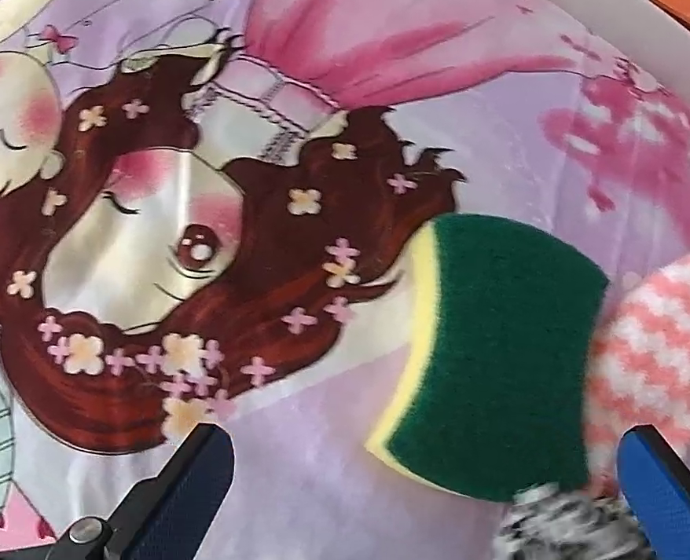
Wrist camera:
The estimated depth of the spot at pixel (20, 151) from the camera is 0.180m.
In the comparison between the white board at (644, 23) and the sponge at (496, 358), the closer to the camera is the sponge.
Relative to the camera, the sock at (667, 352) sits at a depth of 0.157m.
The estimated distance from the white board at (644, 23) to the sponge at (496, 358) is 0.309m.
